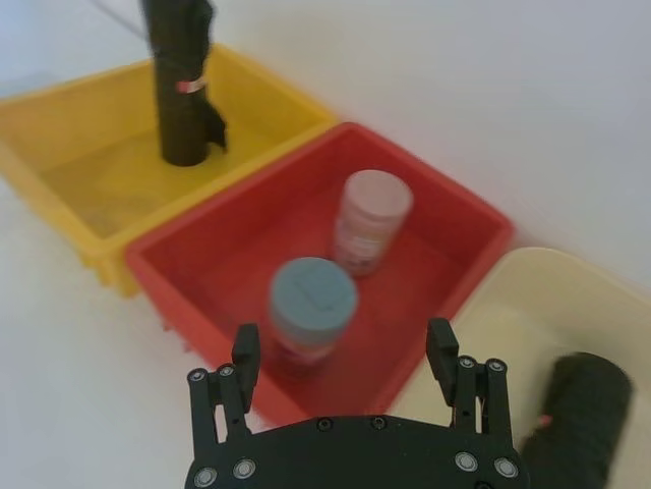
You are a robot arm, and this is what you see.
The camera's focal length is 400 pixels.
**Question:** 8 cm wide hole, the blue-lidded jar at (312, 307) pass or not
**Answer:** yes

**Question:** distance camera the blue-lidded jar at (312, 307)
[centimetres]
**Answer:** around 22.2 cm

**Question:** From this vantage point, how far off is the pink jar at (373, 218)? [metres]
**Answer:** around 0.285 m

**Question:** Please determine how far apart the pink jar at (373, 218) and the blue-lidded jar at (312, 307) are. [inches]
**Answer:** around 3.6 in

